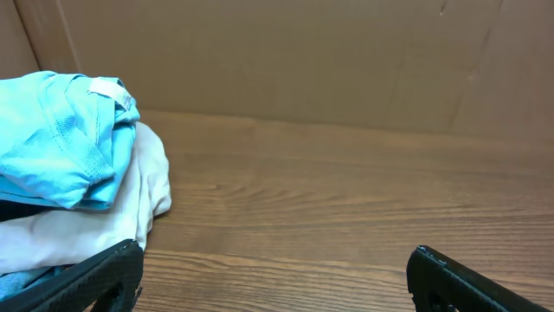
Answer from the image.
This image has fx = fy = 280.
Input: How far apart are the fingertips and the blue cloth located at <67, 122>, in centimeters? Roughly is fine. Tell me briefly.
Output: My estimate: 23 cm.
